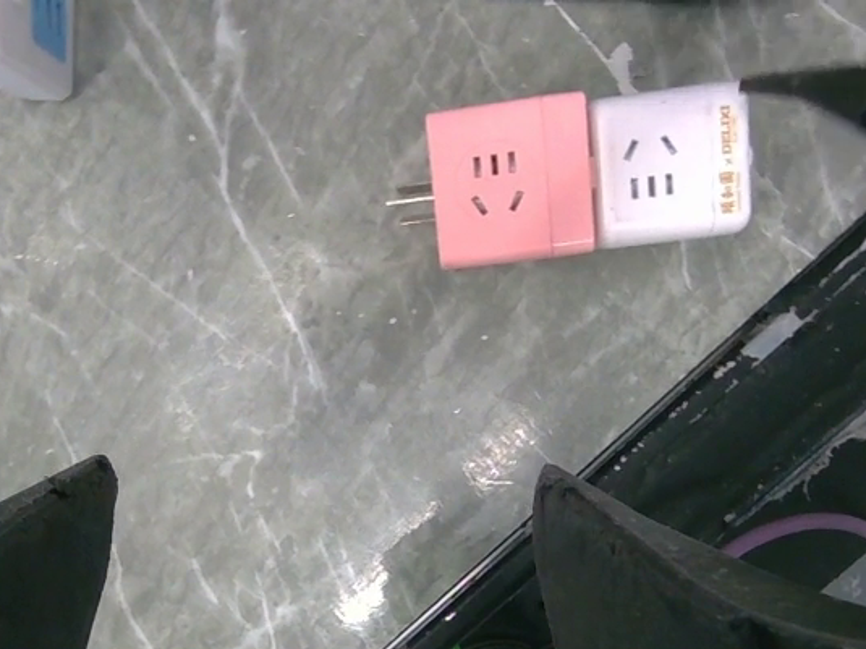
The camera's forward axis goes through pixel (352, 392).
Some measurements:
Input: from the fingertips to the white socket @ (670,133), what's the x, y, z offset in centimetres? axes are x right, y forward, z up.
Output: (12.5, 11.1, 11.5)
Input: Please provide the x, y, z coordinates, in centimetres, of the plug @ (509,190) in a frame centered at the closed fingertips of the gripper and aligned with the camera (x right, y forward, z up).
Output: (6.5, 11.3, 9.3)
